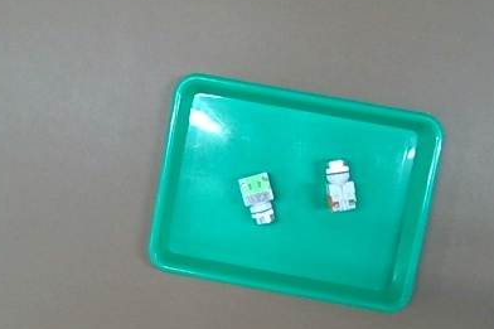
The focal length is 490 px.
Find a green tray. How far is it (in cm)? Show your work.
Position in the image: (235, 129)
Edge pixels: (162, 169), (426, 216)
Apparent size = √((426 − 162)² + (216 − 169)²) = 268 px
Actual size ≈ 33.8 cm
Distance from the camera = focal length × actual size ÷ apparent size = 490 × 33.8 ÷ 268 = 61.8 cm
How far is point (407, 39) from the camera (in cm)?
61.8
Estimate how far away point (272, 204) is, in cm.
63.6
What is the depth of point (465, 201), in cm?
62.9
